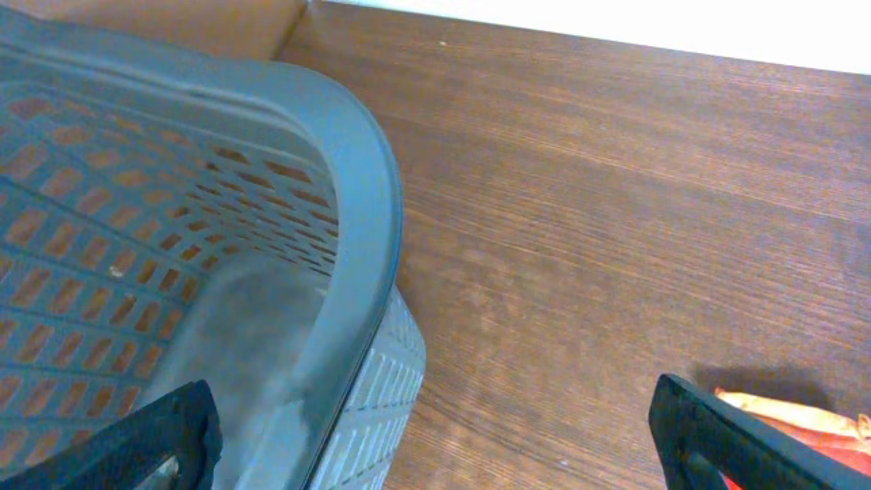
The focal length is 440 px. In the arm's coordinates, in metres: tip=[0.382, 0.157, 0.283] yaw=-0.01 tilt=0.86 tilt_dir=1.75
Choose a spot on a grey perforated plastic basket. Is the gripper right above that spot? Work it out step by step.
Grey perforated plastic basket: at (200, 177)
Where the gripper would land: (511, 420)
Offset right in the picture ≈ -0.167 m
Offset up in the picture ≈ 0.131 m
Picture right, in the arm's axes = (cos(yaw), sin(yaw)) = (cos(-0.01), sin(-0.01)) = (1.000, -0.010)
Picture up, in the arm's axes = (-sin(yaw), cos(yaw)) = (0.010, 1.000)
Move = offset right × picture right + offset up × picture up = -0.167 × (1.000, -0.010) + 0.131 × (0.010, 1.000) = (-0.166, 0.133) m
Target = tip + move = (0.382, 0.157) + (-0.166, 0.133) = (0.216, 0.290) m
Length of the move = √((-0.166)² + 0.133²) = 0.213 m
Lined up (within 0.02 m)? 0.213 ≥ 0.02, so no
